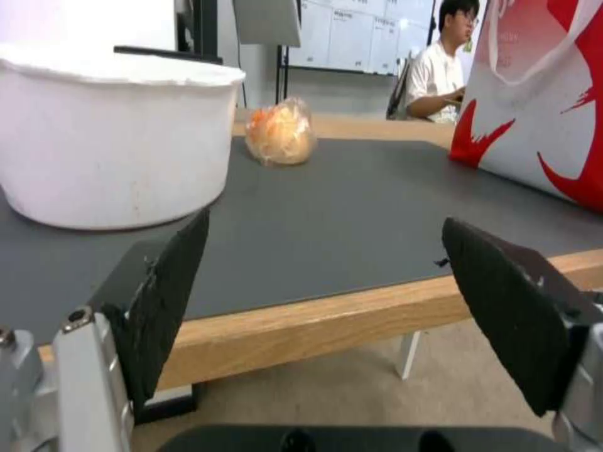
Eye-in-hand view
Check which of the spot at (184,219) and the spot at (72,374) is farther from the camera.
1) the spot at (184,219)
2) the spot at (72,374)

1

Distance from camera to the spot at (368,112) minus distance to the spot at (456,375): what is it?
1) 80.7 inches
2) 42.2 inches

1

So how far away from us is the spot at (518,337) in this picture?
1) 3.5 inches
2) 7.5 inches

1

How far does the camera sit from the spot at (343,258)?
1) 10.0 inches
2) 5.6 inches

1

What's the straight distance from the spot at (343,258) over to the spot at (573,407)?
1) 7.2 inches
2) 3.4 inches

1

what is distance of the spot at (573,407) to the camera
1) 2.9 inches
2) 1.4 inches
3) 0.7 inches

1

